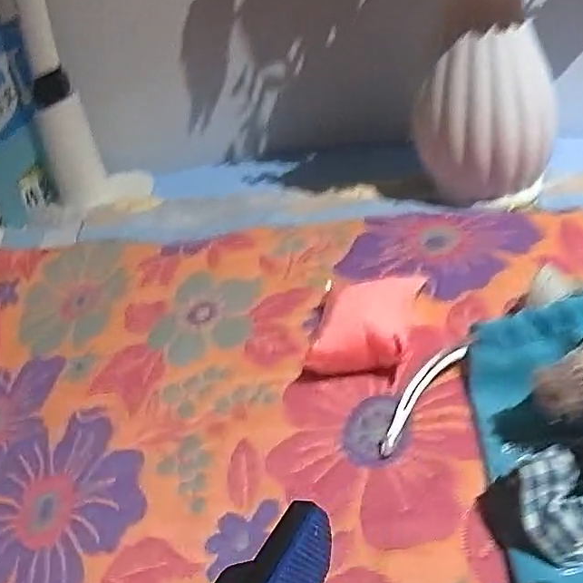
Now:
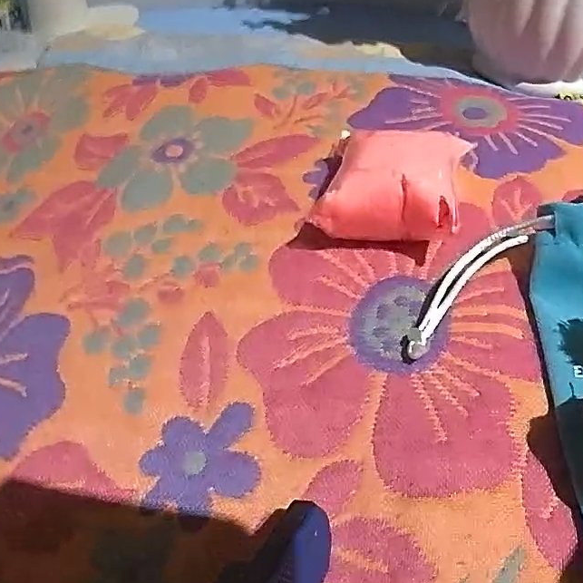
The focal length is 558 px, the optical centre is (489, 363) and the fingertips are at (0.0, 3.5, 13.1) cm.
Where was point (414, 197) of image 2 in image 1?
[374, 336]
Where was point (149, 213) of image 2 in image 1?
[191, 367]
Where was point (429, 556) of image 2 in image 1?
out of view
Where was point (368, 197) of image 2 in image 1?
[342, 341]
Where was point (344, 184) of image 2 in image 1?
[326, 332]
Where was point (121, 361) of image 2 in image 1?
[186, 478]
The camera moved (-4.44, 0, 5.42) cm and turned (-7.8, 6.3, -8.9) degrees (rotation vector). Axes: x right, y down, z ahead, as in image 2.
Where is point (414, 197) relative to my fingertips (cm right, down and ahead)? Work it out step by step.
In image 1: (374, 336)
Lens distortion: small
With the camera's turn undone = (374, 336) rotated by (7.8, -6.3, 8.9) degrees = (318, 234)
Disparity in x = 318 - 414 = -96 px
Pixels from centre = 318 - 489 = -171 px
Depth = (focal length * move right - pixels from centre * move ahead) / disparity = (558 * (-4.44) - (-171) * 5.42) / (-96) = (-2477.52 - (-926.82)) / (-96) = -1550.7 / (-96) = 16.2 cm
Right of the camera: about -2.3 cm
Down from the camera: about -5.0 cm
From the fingertips = (right, down, depth) - fingertips = (-2.3, -5.0, 16.2) - (0.0, 3.5, 13.1) = (-2.3, -8.5, 3.1) cm
Between the fingers? no
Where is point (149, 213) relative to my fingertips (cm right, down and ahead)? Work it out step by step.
In image 1: (191, 367)
Lens distortion: too large to triangulate
Estimated depth: about 17.1 cm
Right of the camera: about -12.4 cm
Down from the camera: about -5.5 cm
From the fingertips = (right, down, depth) - fingertips = (-12.4, -5.5, 17.1) - (0.0, 3.5, 13.1) = (-12.4, -9.0, 4.0) cm
Between the fingers? no
